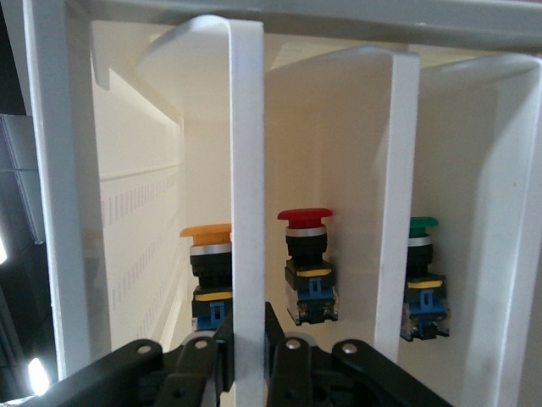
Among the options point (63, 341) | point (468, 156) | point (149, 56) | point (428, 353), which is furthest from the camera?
point (428, 353)

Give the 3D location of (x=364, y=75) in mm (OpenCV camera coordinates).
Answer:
(45, -65, 161)

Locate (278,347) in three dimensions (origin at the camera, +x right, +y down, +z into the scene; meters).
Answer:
(0.002, 0.050, 0.118)

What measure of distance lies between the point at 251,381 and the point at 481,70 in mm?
176

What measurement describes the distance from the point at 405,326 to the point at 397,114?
14.4cm

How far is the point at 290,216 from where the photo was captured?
23.2 centimetres

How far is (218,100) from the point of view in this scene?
0.258 m

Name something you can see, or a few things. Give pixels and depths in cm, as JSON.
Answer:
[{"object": "button", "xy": [209, 275], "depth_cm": 21.4}]

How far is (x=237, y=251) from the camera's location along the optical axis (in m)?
0.119

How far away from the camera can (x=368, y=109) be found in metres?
0.161

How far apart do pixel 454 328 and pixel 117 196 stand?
0.216 metres

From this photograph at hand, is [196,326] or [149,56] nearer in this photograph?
[149,56]

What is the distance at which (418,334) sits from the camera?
212 millimetres

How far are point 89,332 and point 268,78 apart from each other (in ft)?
0.508

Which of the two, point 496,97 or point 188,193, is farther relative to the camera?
point 188,193

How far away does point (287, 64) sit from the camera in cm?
16.3

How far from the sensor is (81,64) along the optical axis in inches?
4.60

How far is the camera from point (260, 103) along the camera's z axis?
0.113 metres
